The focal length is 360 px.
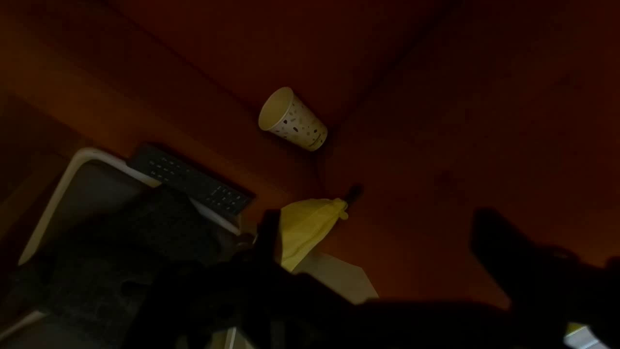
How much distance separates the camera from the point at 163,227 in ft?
2.370

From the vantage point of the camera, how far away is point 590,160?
0.408 m

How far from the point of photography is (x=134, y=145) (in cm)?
45.3

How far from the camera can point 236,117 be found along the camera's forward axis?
611 millimetres

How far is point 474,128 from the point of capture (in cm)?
49.7

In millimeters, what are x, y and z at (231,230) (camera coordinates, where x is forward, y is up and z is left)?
(844, -128, 192)

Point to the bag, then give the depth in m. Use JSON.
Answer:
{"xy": [310, 223], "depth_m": 0.533}

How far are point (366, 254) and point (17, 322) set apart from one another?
3.399 feet

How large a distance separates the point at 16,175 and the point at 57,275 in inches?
29.71

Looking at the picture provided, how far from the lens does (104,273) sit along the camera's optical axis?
648mm

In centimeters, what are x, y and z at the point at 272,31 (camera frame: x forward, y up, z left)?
(58.6, 23.9, 6.6)

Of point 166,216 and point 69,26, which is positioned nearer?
point 69,26

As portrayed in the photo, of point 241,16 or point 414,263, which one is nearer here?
point 414,263

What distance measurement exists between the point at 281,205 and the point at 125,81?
0.275m

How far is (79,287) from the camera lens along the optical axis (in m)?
0.649

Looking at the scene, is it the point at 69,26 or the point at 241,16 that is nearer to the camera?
the point at 69,26

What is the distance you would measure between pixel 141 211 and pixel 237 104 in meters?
0.291

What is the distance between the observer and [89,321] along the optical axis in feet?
2.202
